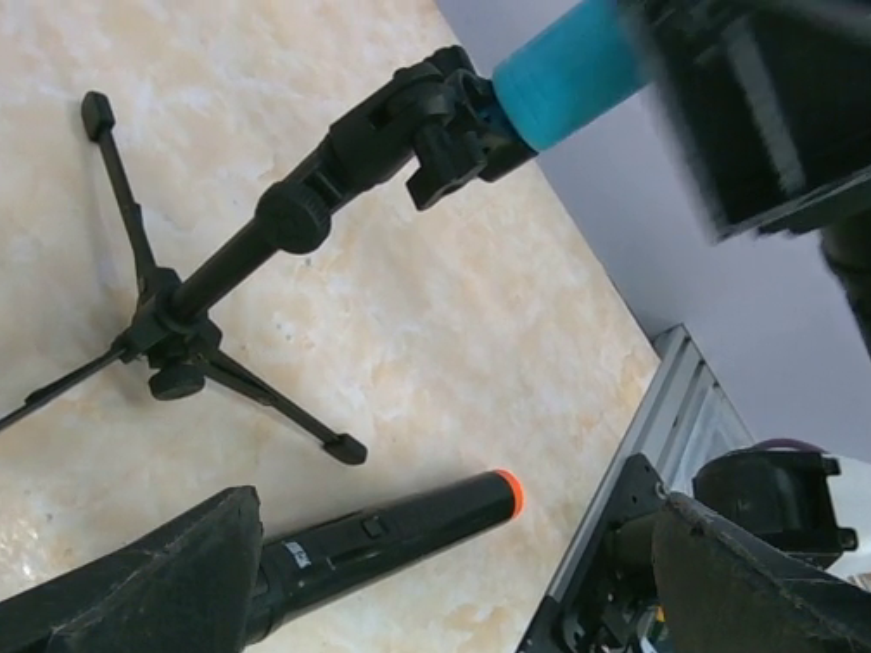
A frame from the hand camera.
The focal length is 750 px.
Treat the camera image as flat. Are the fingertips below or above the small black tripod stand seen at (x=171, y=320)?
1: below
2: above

1

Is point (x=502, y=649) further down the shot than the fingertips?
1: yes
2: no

1

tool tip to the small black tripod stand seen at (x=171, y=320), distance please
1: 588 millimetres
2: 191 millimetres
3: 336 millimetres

2

